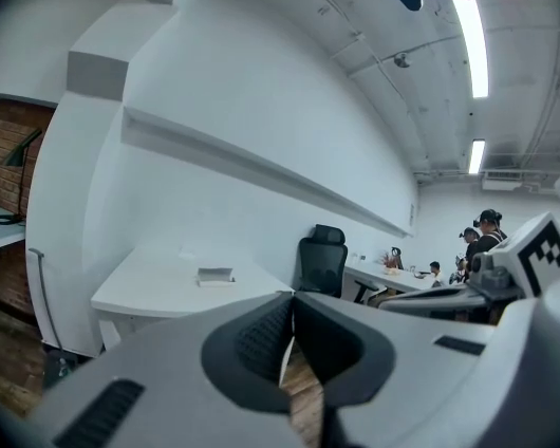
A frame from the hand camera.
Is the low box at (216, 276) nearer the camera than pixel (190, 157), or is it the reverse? It looks like the low box at (216, 276) is nearer.
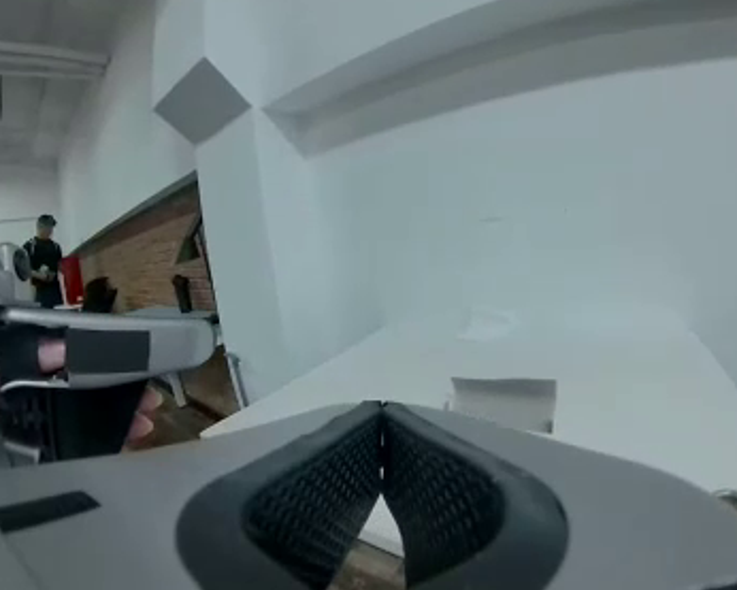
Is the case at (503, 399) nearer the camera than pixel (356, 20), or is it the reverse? It looks like the case at (503, 399) is nearer.
